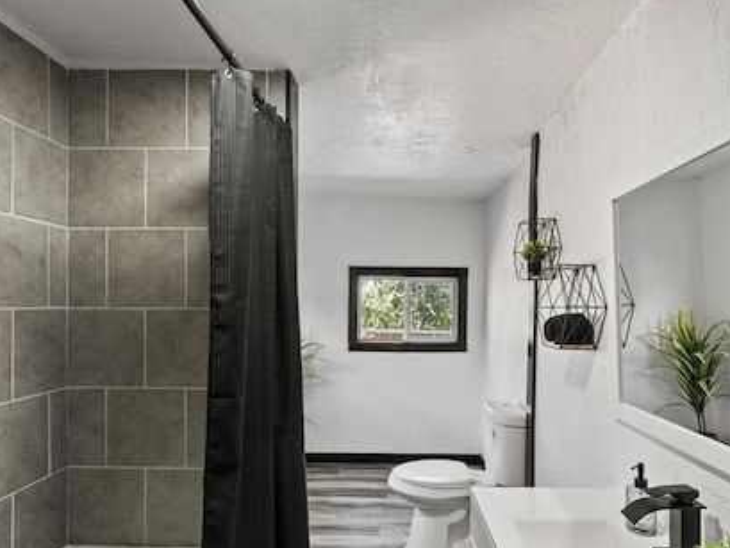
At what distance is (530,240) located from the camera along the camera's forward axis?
8.75 feet

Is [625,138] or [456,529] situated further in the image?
[456,529]

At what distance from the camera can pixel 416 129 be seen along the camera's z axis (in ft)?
8.79

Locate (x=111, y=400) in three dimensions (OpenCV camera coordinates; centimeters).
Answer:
(-97, 49, 200)

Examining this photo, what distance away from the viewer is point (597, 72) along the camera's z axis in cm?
183

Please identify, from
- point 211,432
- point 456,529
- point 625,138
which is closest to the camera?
point 211,432

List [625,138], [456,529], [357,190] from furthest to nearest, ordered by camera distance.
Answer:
1. [357,190]
2. [456,529]
3. [625,138]

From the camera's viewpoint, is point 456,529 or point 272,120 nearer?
point 272,120

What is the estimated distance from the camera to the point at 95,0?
1.64 meters

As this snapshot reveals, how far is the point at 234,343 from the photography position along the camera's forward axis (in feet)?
4.46

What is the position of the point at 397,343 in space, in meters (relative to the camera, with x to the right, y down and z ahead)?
(0.29, 0.61, 4.33)

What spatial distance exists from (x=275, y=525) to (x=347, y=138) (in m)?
1.98

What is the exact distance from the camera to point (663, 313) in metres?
1.33

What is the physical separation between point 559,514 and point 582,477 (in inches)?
22.2

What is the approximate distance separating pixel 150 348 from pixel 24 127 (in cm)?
87

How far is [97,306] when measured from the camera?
79.6 inches

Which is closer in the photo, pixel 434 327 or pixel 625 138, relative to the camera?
pixel 625 138

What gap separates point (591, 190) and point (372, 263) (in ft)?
8.64

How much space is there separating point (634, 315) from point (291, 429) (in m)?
1.17

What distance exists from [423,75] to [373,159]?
120 centimetres

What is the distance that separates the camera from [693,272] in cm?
119

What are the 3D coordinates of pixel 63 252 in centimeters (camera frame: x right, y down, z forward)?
(-114, -7, 202)

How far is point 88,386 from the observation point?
6.60 ft
